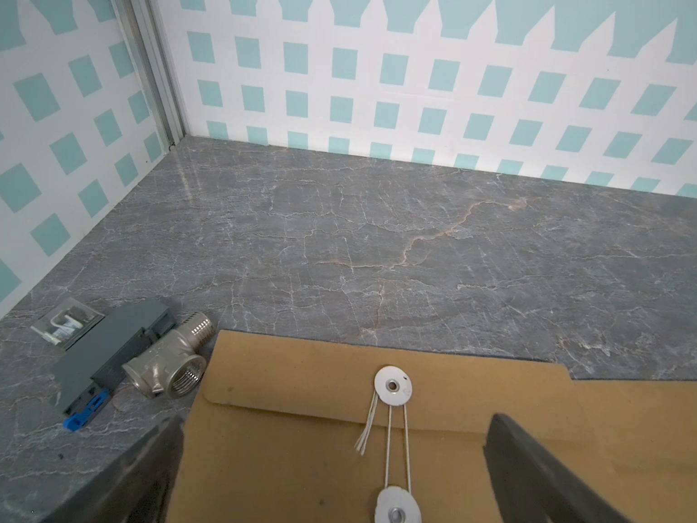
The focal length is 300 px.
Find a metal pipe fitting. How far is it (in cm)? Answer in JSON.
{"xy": [168, 369], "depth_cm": 17.5}
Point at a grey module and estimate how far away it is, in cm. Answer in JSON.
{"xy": [138, 324], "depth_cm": 19.4}
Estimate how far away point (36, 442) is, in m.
0.164
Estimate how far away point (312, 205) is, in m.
0.323
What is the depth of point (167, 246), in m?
0.270
